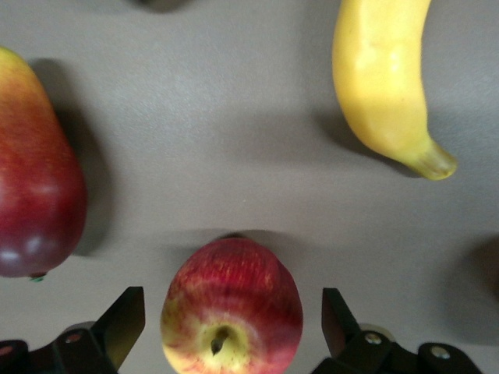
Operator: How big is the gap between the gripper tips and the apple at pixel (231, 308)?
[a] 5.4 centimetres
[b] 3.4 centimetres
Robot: [b] 3.4 centimetres
